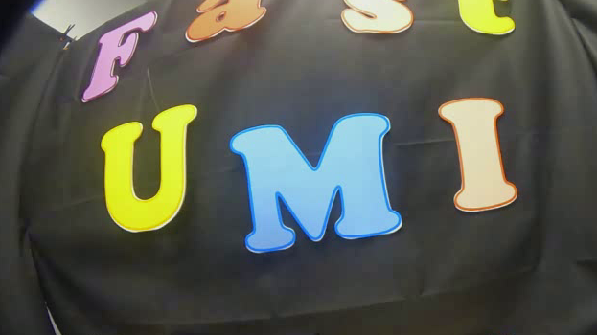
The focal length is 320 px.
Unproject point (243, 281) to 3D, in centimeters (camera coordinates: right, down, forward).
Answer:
(-13.3, 26.7, 62.0)

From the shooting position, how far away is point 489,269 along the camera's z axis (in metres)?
0.523

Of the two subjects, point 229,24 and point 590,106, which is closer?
point 590,106

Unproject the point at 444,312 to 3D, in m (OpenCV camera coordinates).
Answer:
(0.295, 0.353, 0.529)

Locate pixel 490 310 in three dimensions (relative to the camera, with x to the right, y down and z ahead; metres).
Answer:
(0.408, 0.361, 0.508)

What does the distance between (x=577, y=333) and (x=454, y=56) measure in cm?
82.4

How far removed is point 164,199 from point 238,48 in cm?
42.2

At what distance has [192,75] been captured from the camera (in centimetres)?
70.3

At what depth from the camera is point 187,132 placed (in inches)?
26.84

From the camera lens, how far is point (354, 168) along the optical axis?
604mm

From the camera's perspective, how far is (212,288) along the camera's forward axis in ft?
2.070

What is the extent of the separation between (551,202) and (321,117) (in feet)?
1.843

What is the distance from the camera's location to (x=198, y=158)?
0.669 m

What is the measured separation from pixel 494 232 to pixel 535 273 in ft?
0.548

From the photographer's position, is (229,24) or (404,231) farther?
(229,24)

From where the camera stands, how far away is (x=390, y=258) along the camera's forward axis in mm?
569

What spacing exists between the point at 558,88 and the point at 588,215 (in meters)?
0.364

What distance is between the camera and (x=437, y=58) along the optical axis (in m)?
0.608

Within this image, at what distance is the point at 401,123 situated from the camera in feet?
1.975

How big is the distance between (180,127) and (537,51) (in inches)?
34.88
